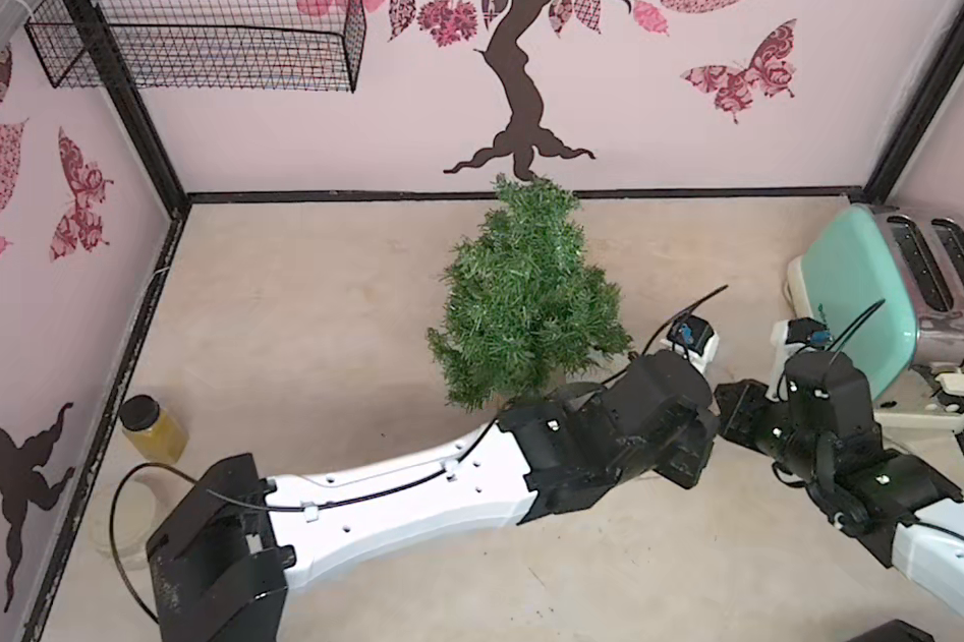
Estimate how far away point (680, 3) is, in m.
1.04
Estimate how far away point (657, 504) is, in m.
0.90
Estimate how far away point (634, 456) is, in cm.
59.4
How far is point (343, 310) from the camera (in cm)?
109.3
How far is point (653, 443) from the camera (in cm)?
57.0
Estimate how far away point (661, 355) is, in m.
0.58
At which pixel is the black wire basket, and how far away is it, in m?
(314, 34), 0.839 m
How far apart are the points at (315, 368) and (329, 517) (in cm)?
59.7
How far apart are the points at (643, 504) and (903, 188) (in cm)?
73.4
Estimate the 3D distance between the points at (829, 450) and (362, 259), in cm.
75.2
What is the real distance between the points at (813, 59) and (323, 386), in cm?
87.2
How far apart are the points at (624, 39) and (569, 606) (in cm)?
76.2
